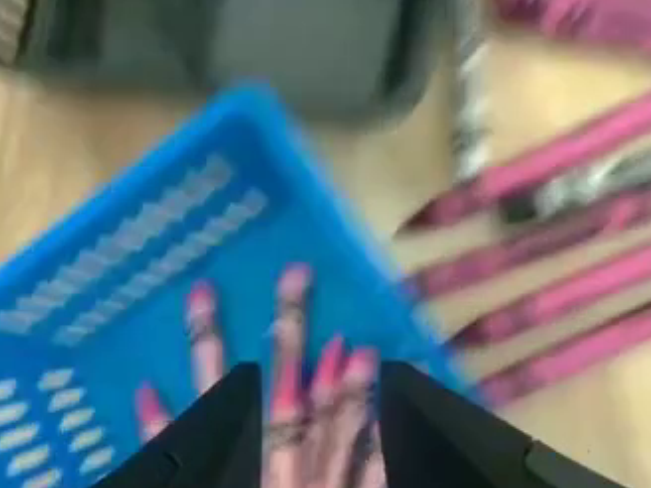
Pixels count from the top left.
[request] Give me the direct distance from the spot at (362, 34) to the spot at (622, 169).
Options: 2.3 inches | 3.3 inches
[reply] 3.3 inches
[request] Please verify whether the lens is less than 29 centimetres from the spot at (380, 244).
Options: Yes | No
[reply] Yes
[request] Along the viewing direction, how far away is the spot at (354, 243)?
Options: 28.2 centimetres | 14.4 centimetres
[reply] 14.4 centimetres
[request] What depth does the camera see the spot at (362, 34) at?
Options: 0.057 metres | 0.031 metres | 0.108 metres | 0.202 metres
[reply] 0.202 metres
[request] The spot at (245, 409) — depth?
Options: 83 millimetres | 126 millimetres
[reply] 83 millimetres
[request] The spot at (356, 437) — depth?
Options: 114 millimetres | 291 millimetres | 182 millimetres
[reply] 182 millimetres
